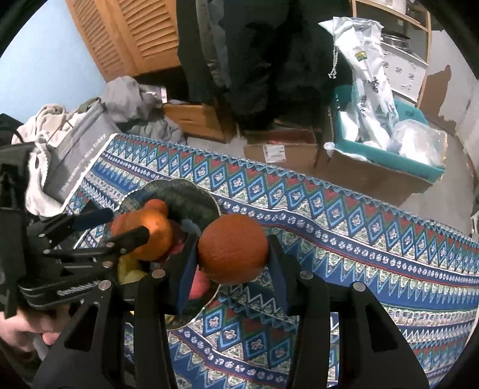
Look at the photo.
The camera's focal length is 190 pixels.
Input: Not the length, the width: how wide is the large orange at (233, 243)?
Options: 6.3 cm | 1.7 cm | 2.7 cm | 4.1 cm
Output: 4.1 cm
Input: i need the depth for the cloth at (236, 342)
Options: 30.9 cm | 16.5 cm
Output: 16.5 cm
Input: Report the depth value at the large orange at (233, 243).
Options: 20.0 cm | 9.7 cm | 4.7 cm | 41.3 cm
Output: 9.7 cm
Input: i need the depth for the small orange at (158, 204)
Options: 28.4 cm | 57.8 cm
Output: 28.4 cm
